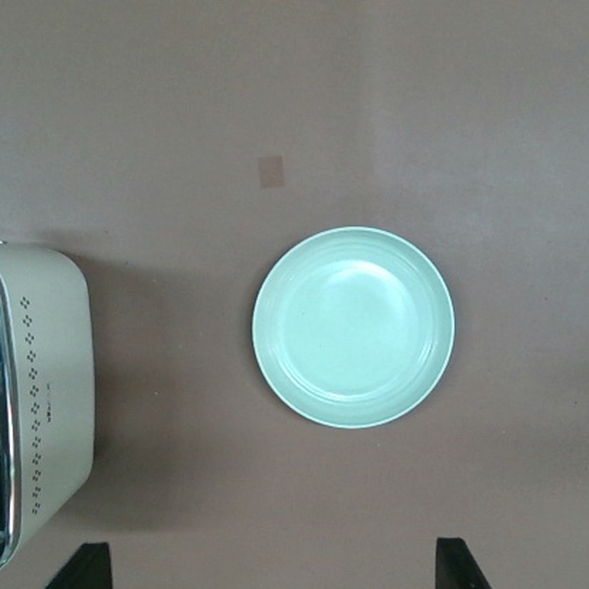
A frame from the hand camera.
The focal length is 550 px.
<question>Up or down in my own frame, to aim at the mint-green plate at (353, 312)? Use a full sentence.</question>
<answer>Going by the hand-eye camera, the hand must shift toward the mint-green plate at (353, 312) up.</answer>
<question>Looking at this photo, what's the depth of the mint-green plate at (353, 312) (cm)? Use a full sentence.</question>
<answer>From the lens, the mint-green plate at (353, 312) is about 55.3 centimetres away.</answer>
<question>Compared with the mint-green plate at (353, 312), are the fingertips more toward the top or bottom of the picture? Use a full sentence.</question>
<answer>The fingertips are nearer the bottom of the picture than the mint-green plate at (353, 312).</answer>
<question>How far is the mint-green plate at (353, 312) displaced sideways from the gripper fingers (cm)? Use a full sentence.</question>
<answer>Laterally, the mint-green plate at (353, 312) lies away from the gripper tips by 5.1 centimetres to the right.</answer>
